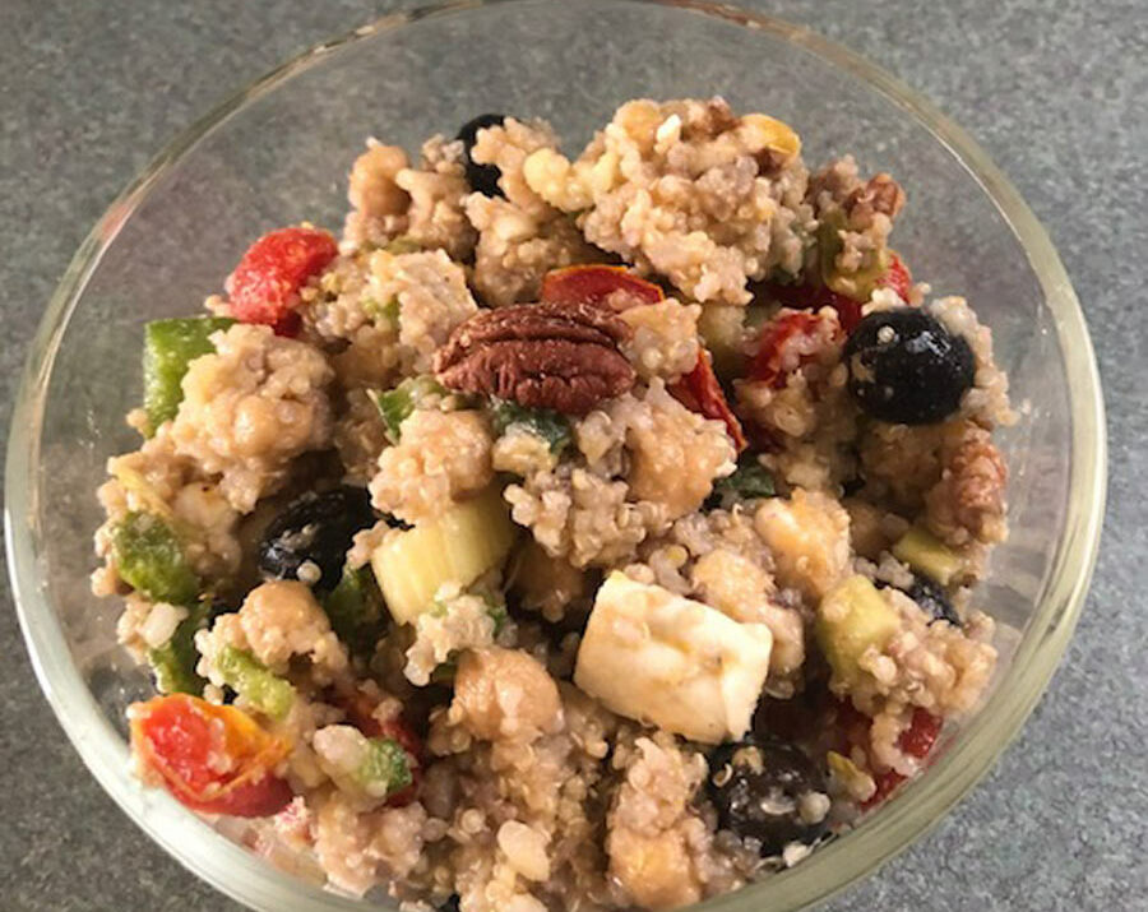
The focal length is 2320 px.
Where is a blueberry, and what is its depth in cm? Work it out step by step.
Pixel: (907, 366)
Edges: (846, 343), (966, 389)
Size in the image = √((966 - 846)² + (389 - 343)²) = 129 px
Physical size ≈ 1.7 cm
Distance from the camera = focal length · physical size / size in the image = 2320 · 1.7 / 129 = 30.6 cm
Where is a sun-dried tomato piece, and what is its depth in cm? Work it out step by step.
Pixel: (209, 755)
Edges: (130, 714), (291, 797)
Size in the image = √((291 - 130)² + (797 - 714)²) = 181 px
Physical size ≈ 2.3 cm
Distance from the camera = focal length · physical size / size in the image = 2320 · 2.3 / 181 = 29.5 cm
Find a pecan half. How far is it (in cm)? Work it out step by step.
Pixel: (540, 355)
Edges: (435, 355), (629, 362)
Size in the image = √((629 - 435)² + (362 - 355)²) = 194 px
Physical size ≈ 2.5 cm
Distance from the camera = focal length · physical size / size in the image = 2320 · 2.5 / 194 = 29.9 cm
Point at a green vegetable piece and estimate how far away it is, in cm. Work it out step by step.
Pixel: (174, 361)
Edges: (148, 435), (194, 316)
Size in the image = √((194 - 148)² + (435 - 316)²) = 128 px
Physical size ≈ 1.8 cm
Distance from the camera = focal length · physical size / size in the image = 2320 · 1.8 / 128 = 32.6 cm
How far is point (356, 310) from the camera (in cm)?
32.6
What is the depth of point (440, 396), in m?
0.31
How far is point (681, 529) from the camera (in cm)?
30.6
